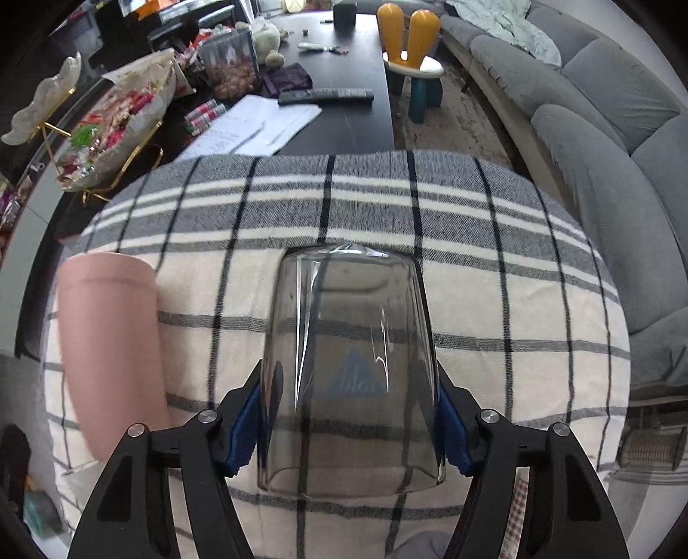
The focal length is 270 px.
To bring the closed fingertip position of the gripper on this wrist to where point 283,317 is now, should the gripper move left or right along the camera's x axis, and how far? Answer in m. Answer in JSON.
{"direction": "left", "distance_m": 0.025}

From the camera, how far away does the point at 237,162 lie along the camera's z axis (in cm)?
18.7

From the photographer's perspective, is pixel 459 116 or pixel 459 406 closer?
pixel 459 406

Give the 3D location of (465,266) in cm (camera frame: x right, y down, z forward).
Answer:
(7.6, -1.9, 15.9)

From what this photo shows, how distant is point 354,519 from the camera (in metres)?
0.113

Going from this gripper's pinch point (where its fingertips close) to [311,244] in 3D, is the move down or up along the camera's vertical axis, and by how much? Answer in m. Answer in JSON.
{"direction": "up", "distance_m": 0.068}

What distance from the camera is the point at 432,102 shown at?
925mm

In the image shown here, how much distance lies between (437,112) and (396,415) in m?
1.298

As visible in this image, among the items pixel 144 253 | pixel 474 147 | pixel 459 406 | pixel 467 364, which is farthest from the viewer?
pixel 474 147

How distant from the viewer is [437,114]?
0.945m

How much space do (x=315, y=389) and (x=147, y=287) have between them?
4.56 inches

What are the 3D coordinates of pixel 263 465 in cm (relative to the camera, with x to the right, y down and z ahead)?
(-2.9, 5.9, 7.4)

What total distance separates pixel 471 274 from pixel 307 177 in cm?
13.3

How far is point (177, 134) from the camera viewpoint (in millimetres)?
336

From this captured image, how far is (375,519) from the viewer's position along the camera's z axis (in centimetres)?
11.3

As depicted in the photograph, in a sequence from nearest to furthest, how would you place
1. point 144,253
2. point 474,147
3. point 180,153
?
point 144,253 < point 180,153 < point 474,147

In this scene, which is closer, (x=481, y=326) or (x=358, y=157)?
(x=481, y=326)

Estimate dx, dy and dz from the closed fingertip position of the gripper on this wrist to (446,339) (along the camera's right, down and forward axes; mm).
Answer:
(56, -11, 16)

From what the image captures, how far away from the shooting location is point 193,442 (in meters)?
0.059

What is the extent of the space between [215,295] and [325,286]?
0.309 ft

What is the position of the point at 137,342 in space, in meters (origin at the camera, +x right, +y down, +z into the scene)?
(-0.109, 0.024, 0.104)

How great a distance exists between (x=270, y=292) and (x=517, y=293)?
6.36 inches

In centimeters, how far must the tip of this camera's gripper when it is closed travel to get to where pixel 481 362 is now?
8.0

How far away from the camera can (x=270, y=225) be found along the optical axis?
167mm

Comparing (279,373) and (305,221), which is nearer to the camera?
(279,373)

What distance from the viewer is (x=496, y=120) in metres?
0.903

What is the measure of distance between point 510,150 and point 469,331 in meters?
1.152
